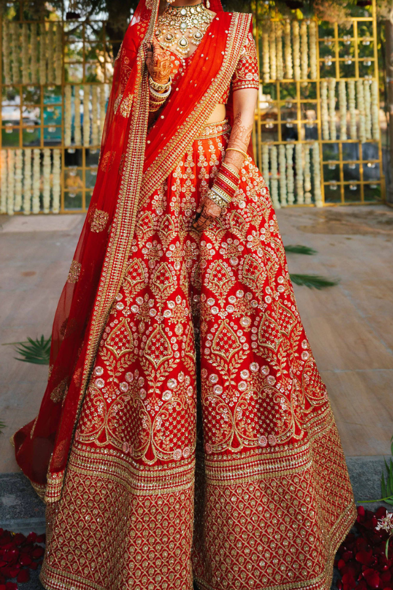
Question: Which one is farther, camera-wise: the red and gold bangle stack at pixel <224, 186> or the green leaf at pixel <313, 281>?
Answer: the green leaf

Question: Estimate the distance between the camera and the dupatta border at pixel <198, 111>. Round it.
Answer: 2.7 metres

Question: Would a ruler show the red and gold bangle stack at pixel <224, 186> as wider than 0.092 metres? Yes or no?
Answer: no

